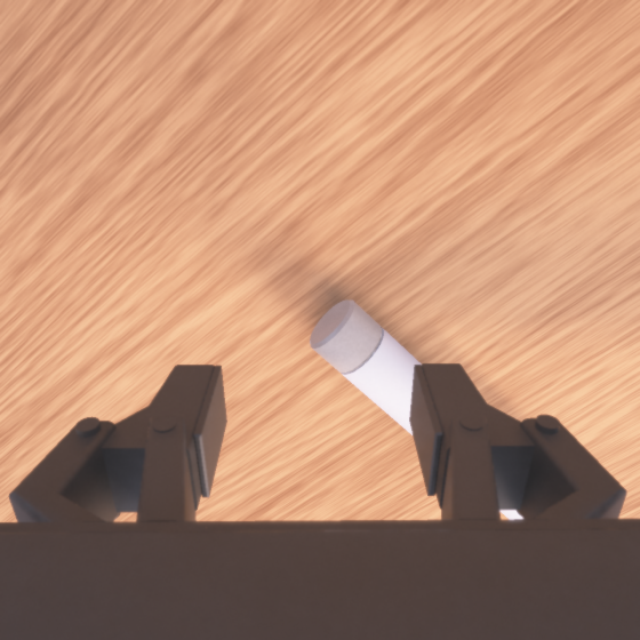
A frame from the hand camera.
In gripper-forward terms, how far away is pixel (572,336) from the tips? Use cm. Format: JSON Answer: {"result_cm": 3.7}
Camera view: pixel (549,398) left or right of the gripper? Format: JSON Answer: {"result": "right"}
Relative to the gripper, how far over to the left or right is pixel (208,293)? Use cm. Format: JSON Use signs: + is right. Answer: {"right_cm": -3.3}
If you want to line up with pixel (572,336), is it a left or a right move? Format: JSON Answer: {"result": "right"}
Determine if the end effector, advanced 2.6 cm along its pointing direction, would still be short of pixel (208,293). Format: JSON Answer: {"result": true}
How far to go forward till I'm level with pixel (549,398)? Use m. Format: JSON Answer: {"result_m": 0.037}
